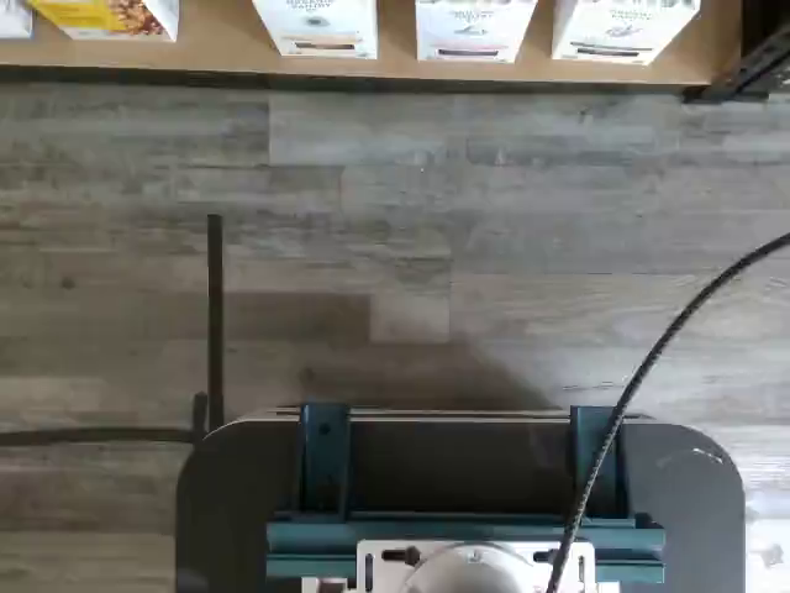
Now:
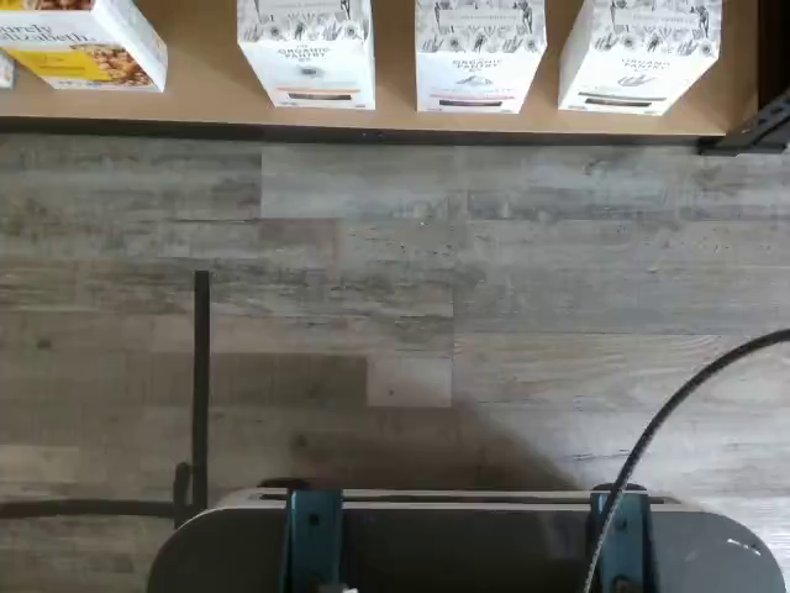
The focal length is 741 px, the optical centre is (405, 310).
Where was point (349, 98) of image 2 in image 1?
[353, 47]
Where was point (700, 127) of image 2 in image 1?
[685, 76]
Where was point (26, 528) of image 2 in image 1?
[55, 453]
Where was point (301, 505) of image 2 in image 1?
[313, 418]
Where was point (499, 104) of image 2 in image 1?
[495, 53]
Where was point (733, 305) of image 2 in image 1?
[715, 247]
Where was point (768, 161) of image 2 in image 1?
[750, 109]
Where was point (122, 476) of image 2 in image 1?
[144, 405]
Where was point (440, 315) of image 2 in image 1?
[438, 257]
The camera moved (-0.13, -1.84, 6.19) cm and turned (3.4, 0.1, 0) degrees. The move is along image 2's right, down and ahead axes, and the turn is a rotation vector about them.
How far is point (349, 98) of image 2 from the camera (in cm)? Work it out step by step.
In image 1: (353, 47)
Lens distortion: small
With the camera's turn undone = (353, 47) rotated by (-3.4, -0.1, 0) degrees = (353, 96)
Disparity in x = 353 − 349 = 4 px, too small to triangulate
Depth by eye ≈ 84.0 cm
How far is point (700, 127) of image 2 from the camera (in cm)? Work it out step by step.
In image 1: (685, 76)
Lens distortion: small
With the camera's turn undone = (685, 76) rotated by (-3.4, -0.1, 0) degrees = (679, 124)
Disparity in x = 679 − 700 = -21 px
Pixels from centre = 679 − 405 = 274 px
Depth = (focal length × move right − pixels from centre × move ahead) / disparity = (741 × (-0.13) − 274 × 6.19) / (-21) = (-96.33 − 1696.06) / (-21) = -1792.39 / (-21) = 85.4 cm
